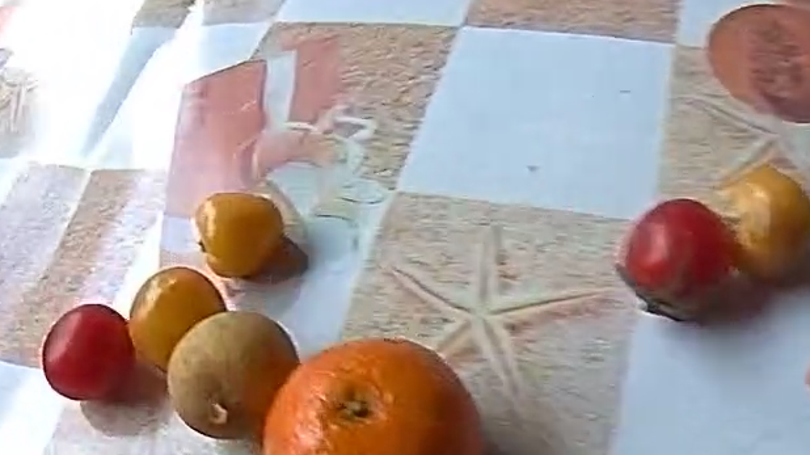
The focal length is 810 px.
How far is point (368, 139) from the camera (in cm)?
20.8
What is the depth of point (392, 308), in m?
0.180
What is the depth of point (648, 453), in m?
0.156
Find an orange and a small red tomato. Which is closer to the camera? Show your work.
Orange: pixel (375, 432), depth ≈ 13.1 cm
Small red tomato: pixel (91, 359), depth ≈ 16.3 cm
Comparison: 13.1 < 16.3
Closer to the camera: orange
